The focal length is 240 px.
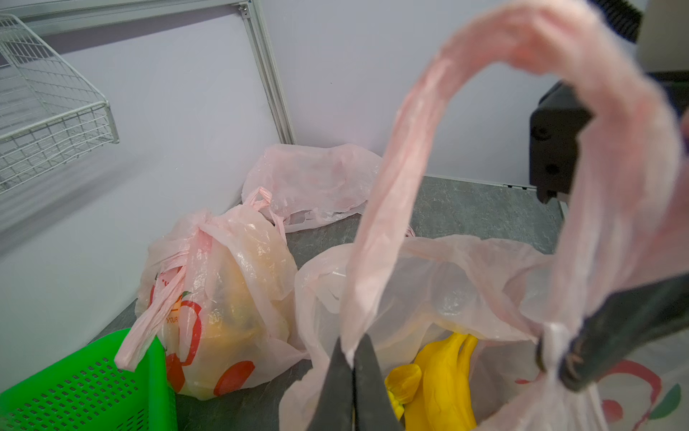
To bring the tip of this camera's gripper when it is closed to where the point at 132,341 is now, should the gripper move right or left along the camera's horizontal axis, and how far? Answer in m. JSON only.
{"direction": "left", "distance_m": 0.215}

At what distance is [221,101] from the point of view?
0.586 m

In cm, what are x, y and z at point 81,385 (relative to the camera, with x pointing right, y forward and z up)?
(-31.3, 28.3, -19.0)

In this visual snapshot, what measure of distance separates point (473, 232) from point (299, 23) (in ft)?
1.990

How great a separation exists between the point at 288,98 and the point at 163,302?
0.614 m

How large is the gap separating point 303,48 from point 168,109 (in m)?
0.349

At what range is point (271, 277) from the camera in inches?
12.22

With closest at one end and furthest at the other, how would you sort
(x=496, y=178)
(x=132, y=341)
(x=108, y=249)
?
(x=132, y=341), (x=108, y=249), (x=496, y=178)

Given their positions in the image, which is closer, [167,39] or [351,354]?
[351,354]

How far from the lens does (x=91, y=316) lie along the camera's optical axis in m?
0.418

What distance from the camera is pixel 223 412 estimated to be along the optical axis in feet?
1.002

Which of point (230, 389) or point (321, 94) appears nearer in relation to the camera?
point (230, 389)

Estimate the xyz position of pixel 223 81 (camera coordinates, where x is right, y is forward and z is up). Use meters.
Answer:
(-0.299, 0.583, 0.296)

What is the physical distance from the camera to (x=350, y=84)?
630 mm

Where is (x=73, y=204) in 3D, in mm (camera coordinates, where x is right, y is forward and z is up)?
(-437, 384, 11)

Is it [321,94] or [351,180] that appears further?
[321,94]

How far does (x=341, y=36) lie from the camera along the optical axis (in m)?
0.574

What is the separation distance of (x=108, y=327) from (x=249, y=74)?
0.600 metres

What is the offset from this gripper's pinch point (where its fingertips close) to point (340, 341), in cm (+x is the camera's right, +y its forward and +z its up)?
(-0.2, -1.0, 0.8)

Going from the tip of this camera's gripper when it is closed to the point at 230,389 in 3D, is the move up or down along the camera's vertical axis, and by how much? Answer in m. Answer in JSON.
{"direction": "down", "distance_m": 0.146}

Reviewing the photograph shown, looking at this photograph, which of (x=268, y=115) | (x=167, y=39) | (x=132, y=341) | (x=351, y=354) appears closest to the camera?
(x=351, y=354)

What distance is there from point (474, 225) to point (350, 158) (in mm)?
338

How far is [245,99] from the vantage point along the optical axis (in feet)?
2.125

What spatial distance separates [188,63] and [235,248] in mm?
442

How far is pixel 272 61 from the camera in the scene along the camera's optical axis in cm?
66.8

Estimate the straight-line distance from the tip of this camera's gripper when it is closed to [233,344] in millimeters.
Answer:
259

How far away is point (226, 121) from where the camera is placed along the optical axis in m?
0.607
